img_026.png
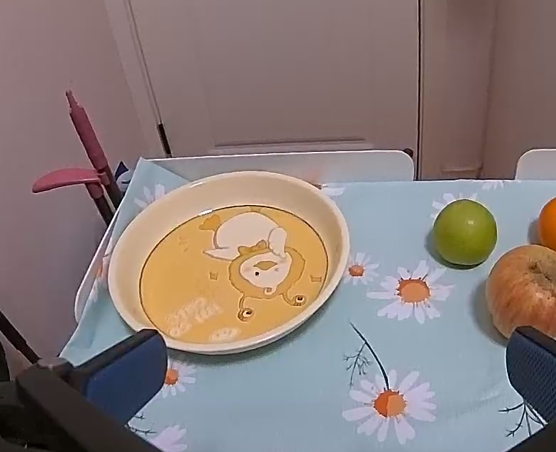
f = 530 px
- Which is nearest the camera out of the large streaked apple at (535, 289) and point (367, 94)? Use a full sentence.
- Of the large streaked apple at (535, 289) and point (367, 94), the shallower in depth is the large streaked apple at (535, 289).
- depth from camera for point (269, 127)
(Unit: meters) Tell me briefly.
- Point (269, 127) is at a depth of 1.51 m.
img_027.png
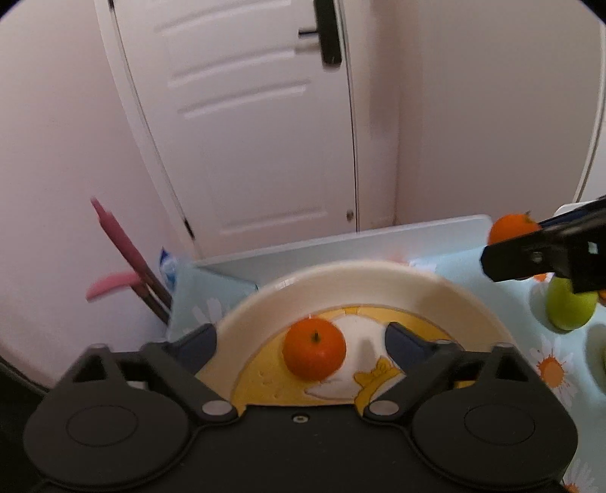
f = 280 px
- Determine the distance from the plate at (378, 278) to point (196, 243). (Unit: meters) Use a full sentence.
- The straight-line distance between the plate at (378, 278) and point (196, 243) is 1.21 m.
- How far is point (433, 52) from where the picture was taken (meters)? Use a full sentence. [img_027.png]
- By my estimate, point (433, 52) is 0.57 m from the camera.
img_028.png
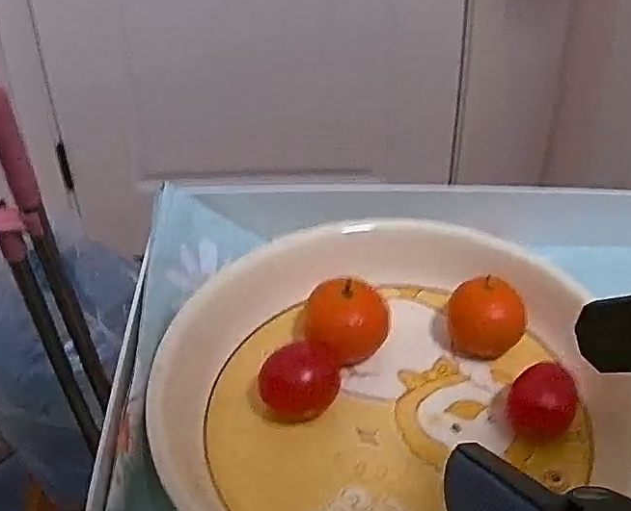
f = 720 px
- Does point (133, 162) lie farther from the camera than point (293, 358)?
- Yes.
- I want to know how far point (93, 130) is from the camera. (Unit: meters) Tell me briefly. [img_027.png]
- Point (93, 130) has a depth from the camera of 0.62 m.
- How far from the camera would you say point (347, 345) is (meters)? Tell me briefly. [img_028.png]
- Looking through the camera, point (347, 345) is about 0.30 m away.
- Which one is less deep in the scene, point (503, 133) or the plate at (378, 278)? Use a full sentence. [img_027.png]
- For point (503, 133) versus the plate at (378, 278), closer to the camera is the plate at (378, 278).
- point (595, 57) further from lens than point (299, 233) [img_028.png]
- Yes.
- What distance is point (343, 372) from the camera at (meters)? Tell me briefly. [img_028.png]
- The distance between the lens and point (343, 372) is 0.31 m.
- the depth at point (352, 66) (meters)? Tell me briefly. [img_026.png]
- Point (352, 66) sits 1.35 m from the camera.
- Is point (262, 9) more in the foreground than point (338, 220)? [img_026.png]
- No.
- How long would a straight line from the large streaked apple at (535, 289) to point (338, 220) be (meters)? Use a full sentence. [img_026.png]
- The segment joining the large streaked apple at (535, 289) and point (338, 220) has a length of 0.17 m.
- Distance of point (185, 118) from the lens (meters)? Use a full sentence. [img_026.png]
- Seen from the camera, point (185, 118) lies at a depth of 1.53 m.
